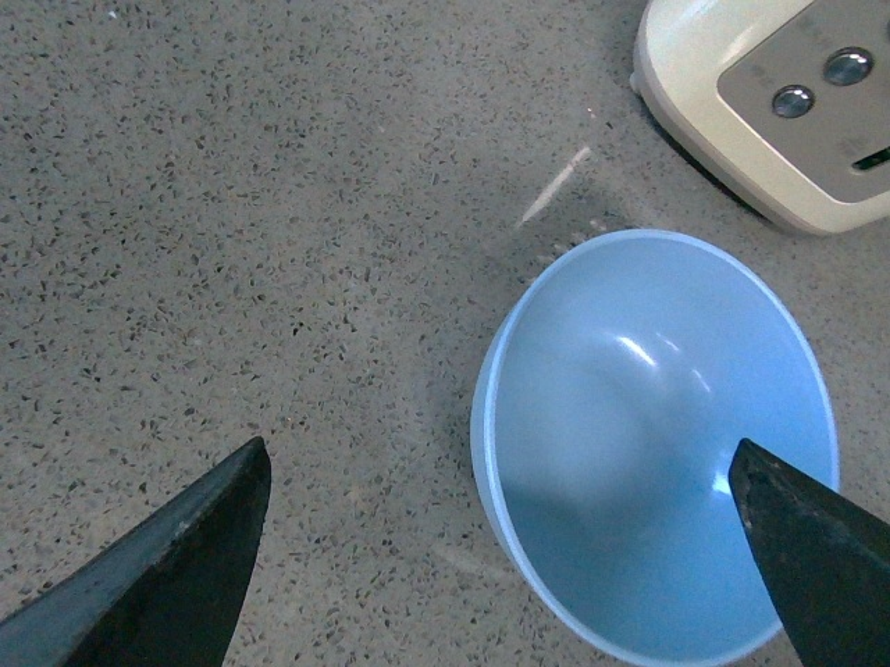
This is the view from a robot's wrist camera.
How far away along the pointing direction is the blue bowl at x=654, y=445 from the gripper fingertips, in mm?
About 88 millimeters.
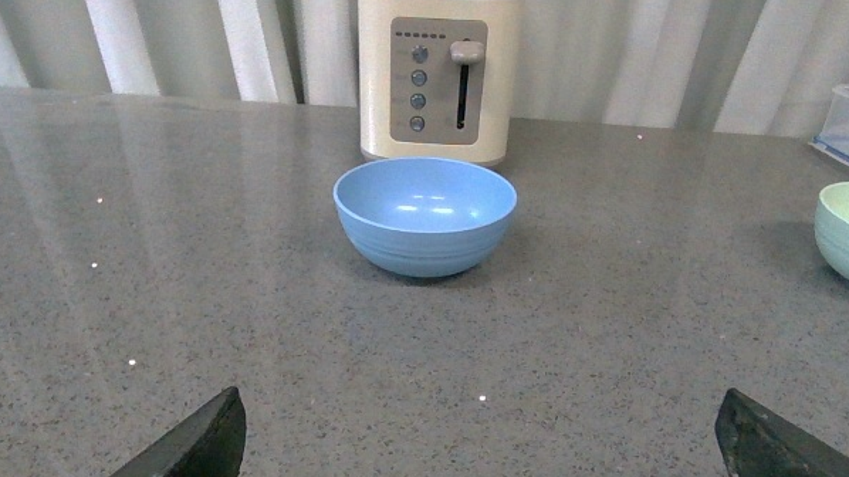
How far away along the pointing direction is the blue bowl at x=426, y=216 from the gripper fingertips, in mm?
About 386 millimeters.
